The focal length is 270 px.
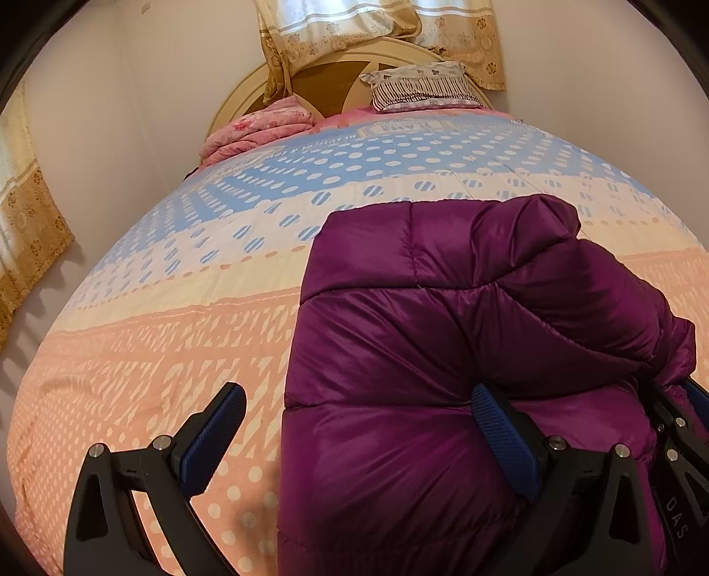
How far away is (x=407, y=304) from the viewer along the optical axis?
0.094 meters

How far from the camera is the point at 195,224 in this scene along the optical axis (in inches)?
16.83

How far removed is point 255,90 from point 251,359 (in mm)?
1739

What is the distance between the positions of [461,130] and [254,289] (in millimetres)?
686

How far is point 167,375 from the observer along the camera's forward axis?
0.632 ft

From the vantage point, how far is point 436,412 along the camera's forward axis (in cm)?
9.3

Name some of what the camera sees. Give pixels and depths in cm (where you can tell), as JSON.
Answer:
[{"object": "rounded headboard", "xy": [337, 71], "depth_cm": 111.6}, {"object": "curtain", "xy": [27, 248]}, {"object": "folded pink blanket", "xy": [257, 129], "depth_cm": 100.2}, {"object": "striped pillow", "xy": [417, 87], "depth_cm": 101.7}, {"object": "patterned bedspread", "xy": [155, 355], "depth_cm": 21.3}, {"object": "puffy purple jacket", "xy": [443, 355], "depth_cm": 9.4}]

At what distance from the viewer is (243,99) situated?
1.216 metres

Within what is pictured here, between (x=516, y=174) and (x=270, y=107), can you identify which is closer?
(x=516, y=174)

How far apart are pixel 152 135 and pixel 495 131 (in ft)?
7.157

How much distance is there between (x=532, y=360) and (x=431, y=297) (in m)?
0.046

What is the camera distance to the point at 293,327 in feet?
0.653

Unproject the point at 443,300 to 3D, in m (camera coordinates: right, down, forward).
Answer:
(0.030, -0.001, 0.091)

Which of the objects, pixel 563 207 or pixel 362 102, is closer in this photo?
pixel 563 207

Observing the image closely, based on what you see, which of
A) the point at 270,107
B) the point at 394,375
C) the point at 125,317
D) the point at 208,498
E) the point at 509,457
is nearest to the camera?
the point at 509,457

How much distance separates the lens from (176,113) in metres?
1.219

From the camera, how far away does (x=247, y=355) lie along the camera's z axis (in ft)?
0.628

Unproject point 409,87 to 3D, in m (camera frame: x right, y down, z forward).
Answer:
(0.258, -1.078, 1.023)
